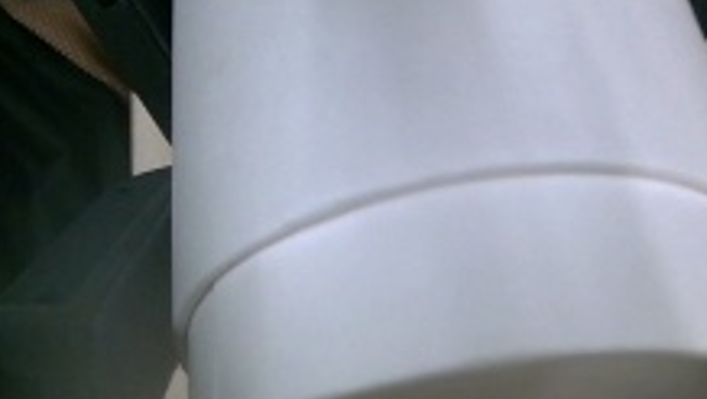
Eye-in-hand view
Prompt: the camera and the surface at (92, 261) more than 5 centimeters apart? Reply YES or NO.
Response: YES

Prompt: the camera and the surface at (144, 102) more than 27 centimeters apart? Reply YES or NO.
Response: NO

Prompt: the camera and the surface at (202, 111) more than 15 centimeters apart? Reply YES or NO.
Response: NO

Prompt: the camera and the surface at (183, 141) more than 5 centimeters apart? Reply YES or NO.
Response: YES

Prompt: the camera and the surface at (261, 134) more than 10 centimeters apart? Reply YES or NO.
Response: NO

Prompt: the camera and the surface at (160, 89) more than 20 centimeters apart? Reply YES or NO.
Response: NO

